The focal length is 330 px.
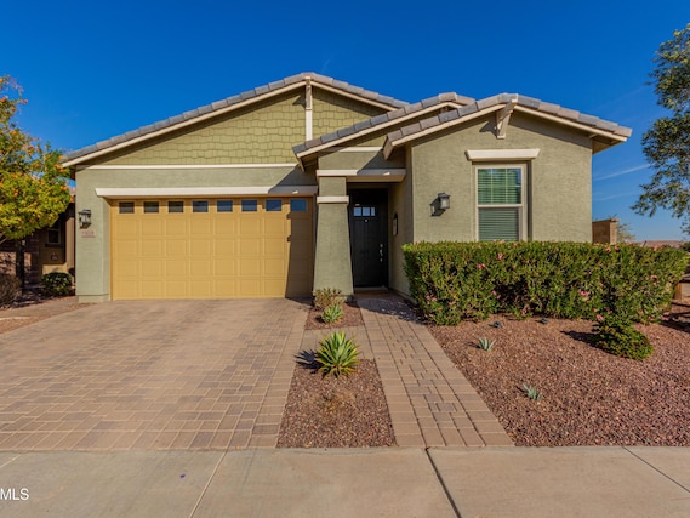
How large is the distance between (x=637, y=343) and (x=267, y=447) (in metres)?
4.92

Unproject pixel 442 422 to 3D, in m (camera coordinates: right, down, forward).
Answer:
(0.93, 1.57, 3.18)

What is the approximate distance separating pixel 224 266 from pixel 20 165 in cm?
496

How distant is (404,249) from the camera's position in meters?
6.36

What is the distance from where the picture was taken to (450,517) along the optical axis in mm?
2126

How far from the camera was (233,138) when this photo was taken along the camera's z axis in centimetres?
913

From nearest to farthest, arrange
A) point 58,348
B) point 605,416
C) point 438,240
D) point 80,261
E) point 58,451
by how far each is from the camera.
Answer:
point 58,451, point 605,416, point 58,348, point 438,240, point 80,261

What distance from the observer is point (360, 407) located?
11.2ft

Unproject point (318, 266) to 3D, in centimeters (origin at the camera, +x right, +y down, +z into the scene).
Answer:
(-65, 17, 778)

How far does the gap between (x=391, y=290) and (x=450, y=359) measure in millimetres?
4976

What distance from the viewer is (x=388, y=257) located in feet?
32.3

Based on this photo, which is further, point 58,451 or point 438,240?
point 438,240

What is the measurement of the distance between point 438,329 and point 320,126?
22.1ft

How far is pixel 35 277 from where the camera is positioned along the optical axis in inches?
425

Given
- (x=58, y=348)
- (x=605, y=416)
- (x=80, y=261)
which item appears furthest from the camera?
(x=80, y=261)

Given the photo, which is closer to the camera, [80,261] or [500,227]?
[500,227]

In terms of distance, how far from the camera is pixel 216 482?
2.39 meters

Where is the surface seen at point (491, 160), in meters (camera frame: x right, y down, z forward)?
(3.12, -2.10, 7.12)

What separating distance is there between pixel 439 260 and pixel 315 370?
2752 millimetres

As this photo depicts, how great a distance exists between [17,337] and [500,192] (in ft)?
32.4

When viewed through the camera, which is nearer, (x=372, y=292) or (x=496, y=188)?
(x=496, y=188)

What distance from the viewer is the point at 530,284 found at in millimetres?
5666

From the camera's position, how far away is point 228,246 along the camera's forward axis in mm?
9061
